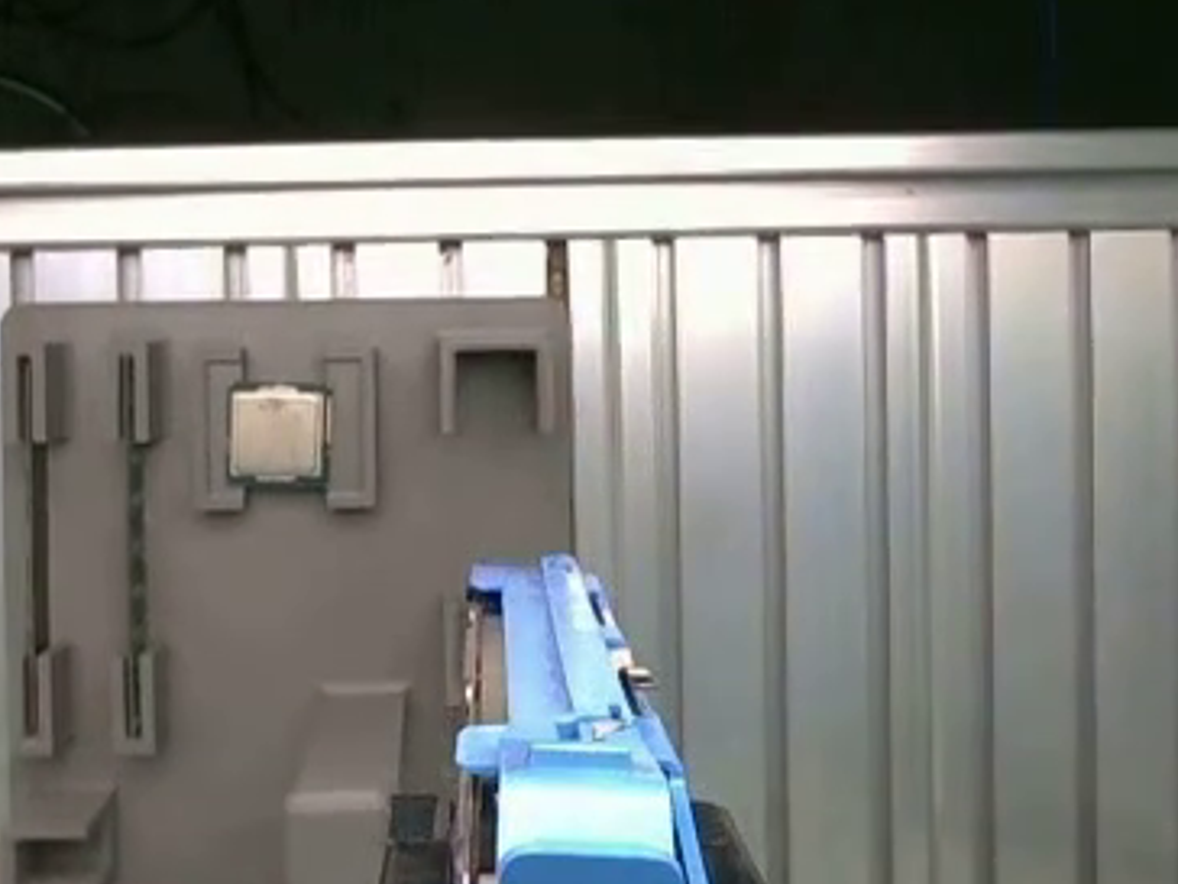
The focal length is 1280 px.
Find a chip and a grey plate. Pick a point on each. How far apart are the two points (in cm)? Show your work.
Chip: pixel (279, 429), depth: about 45.6 cm
Grey plate: pixel (279, 639), depth: about 46.8 cm
Gap across the image: about 7.8 cm
Depth gap = 46.8 - 45.6 = 1.2 cm
Straight-line distance = sqrt(gap across the image^2 + depth gap^2) = sqrt(7.8^2 + 1.2^2) = 7.9 cm
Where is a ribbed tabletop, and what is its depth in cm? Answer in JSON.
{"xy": [1072, 542], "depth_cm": 48.5}
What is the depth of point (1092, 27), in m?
1.336
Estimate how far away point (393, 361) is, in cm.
46.7
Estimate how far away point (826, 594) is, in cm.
48.2
